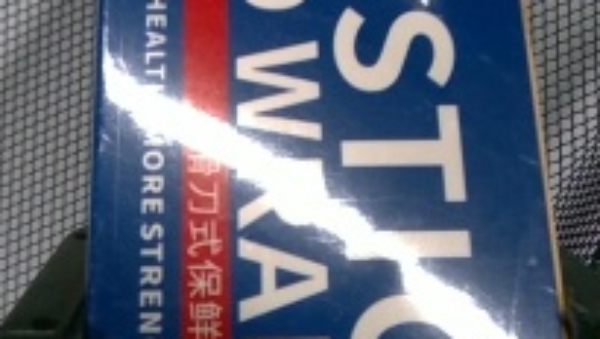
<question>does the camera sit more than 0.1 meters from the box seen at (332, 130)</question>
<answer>no</answer>
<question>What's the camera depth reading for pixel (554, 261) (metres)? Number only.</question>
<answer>0.076</answer>
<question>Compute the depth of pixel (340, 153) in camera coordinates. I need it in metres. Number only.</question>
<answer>0.077</answer>
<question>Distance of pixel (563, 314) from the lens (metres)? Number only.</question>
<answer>0.074</answer>
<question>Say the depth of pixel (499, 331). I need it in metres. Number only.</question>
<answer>0.072</answer>
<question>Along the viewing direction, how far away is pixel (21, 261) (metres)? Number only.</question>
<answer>0.194</answer>
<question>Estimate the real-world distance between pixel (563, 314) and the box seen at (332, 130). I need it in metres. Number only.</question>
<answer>0.034</answer>
